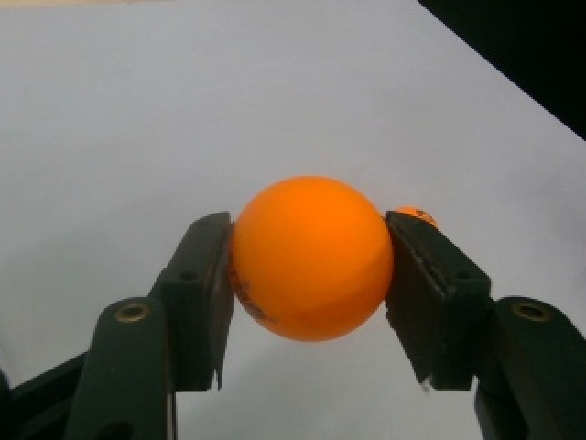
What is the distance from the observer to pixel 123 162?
232mm

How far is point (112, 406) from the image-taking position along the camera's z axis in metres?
0.05

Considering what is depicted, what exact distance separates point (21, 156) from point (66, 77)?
73 mm

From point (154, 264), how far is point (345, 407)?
121mm

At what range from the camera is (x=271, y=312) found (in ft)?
0.25

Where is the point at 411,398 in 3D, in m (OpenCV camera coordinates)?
(0.063, 0.096, 0.216)

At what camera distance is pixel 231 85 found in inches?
12.17

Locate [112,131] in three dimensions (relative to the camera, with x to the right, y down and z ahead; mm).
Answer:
(-113, -56, 242)

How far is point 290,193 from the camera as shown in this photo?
0.08 metres

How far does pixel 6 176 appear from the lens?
20.0cm

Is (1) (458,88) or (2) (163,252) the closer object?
(2) (163,252)

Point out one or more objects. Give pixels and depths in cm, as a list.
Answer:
- orange ball (312, 255): 7.2 cm

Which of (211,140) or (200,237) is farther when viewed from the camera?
(211,140)

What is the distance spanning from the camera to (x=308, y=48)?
382mm

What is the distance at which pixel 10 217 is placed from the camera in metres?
0.19

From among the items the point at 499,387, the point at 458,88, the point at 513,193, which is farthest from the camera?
the point at 458,88

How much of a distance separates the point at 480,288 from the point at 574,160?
47.1 cm

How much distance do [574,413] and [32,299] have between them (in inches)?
7.70
